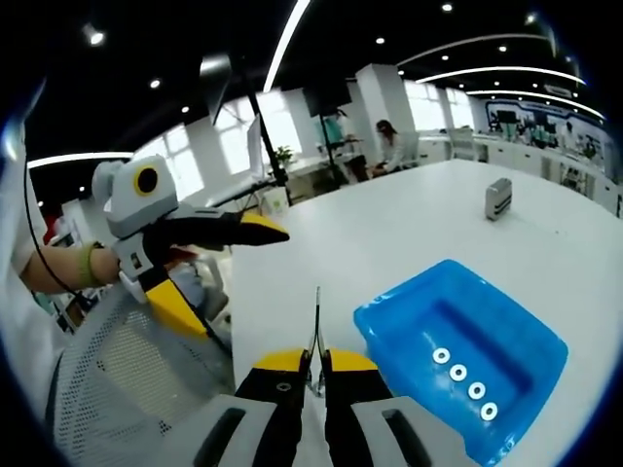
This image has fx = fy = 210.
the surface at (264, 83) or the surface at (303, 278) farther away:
surface at (264, 83)
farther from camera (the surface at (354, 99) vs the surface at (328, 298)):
surface at (354, 99)
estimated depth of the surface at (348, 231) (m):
0.421
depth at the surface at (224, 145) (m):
3.375
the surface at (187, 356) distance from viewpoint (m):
0.168
